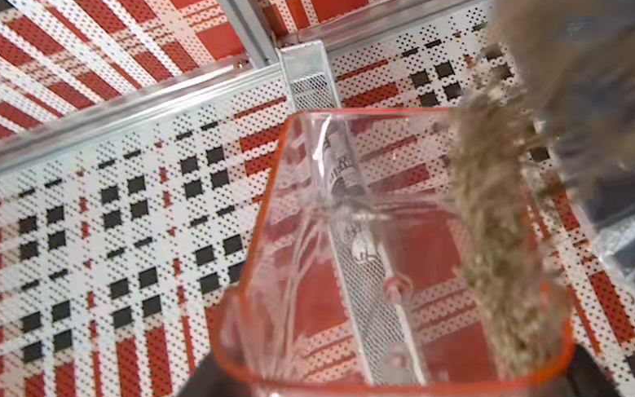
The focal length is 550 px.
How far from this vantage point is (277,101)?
73.3 cm

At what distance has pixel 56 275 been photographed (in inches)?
28.94

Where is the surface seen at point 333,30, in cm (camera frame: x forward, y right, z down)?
(71.2, 2.4, -21.1)

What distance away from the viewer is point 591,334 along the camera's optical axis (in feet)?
1.911

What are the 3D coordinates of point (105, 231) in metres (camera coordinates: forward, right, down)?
(0.737, -0.255, 0.029)

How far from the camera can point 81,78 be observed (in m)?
0.684

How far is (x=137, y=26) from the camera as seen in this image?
24.54 inches

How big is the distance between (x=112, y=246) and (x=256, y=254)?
662 mm

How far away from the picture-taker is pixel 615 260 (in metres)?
0.185

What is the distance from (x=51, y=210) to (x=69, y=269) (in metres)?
0.078

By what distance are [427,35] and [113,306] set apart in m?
0.494

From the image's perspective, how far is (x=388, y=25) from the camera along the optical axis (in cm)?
70.1

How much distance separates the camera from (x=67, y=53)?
63.4cm

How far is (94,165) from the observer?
76.4 cm

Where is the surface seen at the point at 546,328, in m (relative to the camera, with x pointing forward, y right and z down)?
(0.098, 0.041, 0.021)
